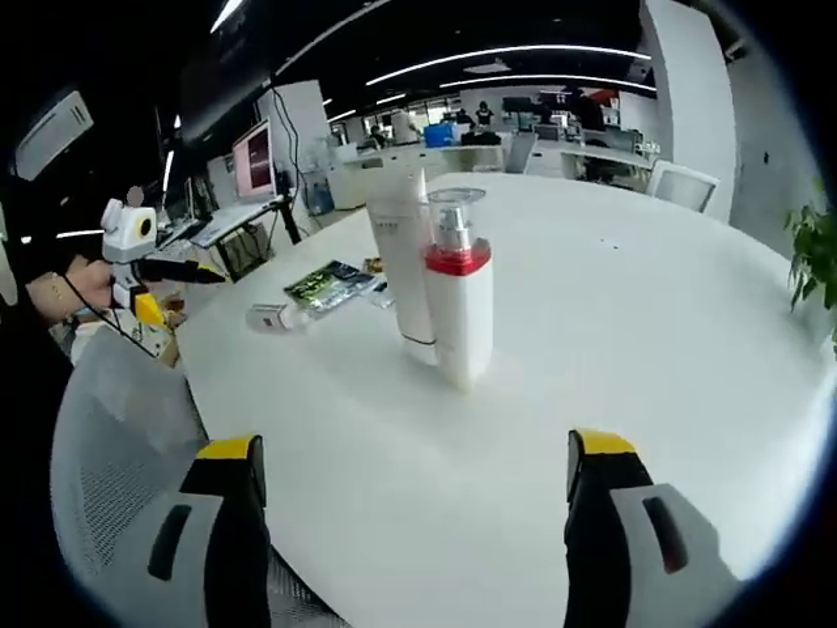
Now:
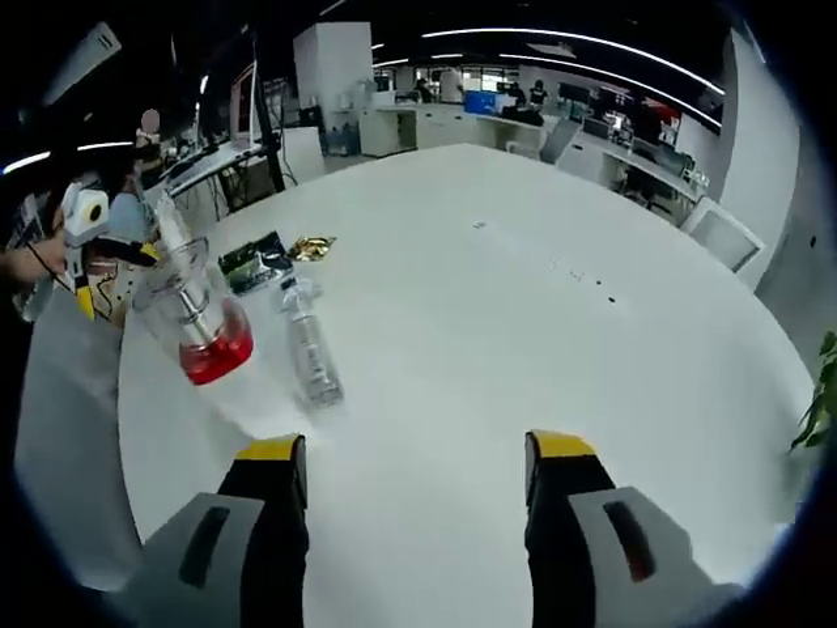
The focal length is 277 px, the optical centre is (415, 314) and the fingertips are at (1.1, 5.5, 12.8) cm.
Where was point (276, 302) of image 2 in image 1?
[376, 304]
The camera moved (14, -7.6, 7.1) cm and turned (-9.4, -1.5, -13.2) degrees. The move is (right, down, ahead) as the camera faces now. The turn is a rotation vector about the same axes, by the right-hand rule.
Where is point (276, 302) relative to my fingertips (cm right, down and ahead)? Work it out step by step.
Same point in image 1: (376, 304)
Lens distortion: too large to triangulate
Estimated depth ≈ 30.6 cm
Right of the camera ≈ -16.8 cm
Down from the camera ≈ -1.4 cm
From the fingertips = (right, down, depth) − fingertips = (-16.8, -1.4, 30.6) − (1.1, 5.5, 12.8) = (-17.9, -6.9, 17.8) cm
Between the fingers? no
